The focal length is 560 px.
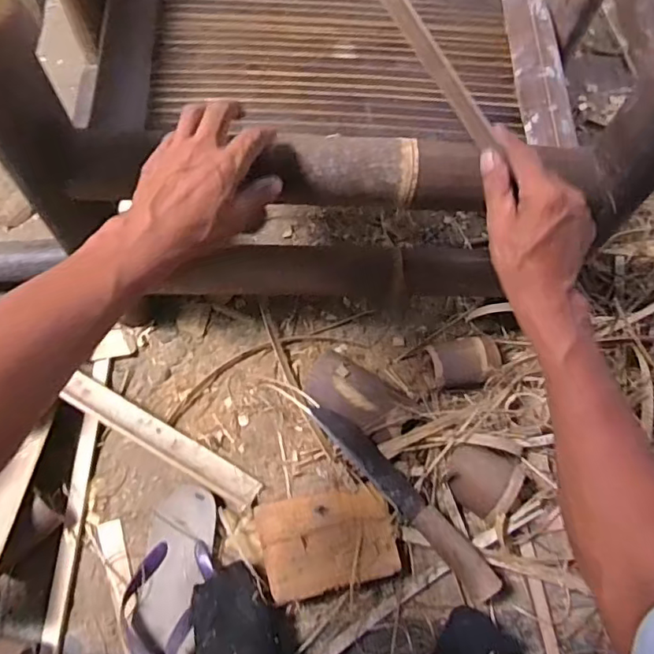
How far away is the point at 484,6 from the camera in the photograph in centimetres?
66.1

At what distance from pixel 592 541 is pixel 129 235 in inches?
15.87

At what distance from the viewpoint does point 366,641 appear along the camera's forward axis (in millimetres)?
658

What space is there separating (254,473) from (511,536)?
13.75 inches

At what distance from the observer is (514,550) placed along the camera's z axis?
28.38 inches

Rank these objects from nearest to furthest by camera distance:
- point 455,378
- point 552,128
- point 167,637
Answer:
1. point 552,128
2. point 167,637
3. point 455,378

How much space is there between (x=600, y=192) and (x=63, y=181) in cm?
52.7

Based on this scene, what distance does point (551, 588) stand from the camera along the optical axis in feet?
2.287

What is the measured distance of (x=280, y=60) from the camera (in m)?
0.595

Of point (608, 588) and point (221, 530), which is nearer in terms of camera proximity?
point (608, 588)

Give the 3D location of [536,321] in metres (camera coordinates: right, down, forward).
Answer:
(0.166, -0.004, 0.443)

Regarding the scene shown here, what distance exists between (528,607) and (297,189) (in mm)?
572

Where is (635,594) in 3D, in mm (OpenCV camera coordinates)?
(213, 184, 384)

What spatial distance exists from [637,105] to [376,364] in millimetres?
462

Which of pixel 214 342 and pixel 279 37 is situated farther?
pixel 214 342

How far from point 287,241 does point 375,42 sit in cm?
34.8

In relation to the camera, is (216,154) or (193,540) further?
(193,540)

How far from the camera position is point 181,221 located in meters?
0.417

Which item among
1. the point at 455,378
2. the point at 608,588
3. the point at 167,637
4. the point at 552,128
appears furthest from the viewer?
the point at 455,378

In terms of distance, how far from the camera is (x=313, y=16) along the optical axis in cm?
62.3

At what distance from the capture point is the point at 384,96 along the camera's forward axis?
58.8 centimetres

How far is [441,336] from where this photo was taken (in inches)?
33.11

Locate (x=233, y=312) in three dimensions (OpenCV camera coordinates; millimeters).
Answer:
(-139, -22, 833)
